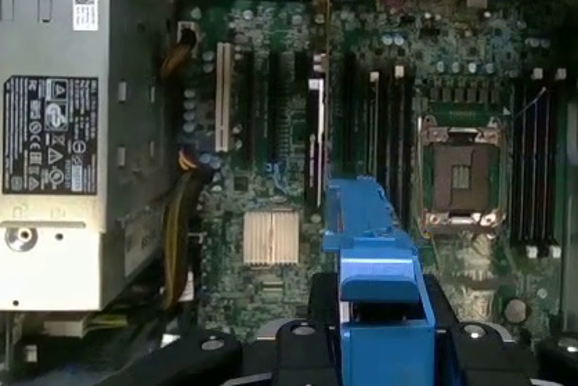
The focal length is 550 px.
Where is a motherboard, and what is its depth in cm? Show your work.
Pixel: (432, 98)
Edge pixels: (190, 159), (563, 159)
Span in the image = 563 - 190 = 373 px
Actual span ≈ 31.1 cm
Distance from the camera = focal length × actual span / span in the image = 550 × 31.1 / 373 = 45.9 cm
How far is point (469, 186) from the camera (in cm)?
45.9
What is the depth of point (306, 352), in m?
0.097
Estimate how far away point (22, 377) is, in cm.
32.8
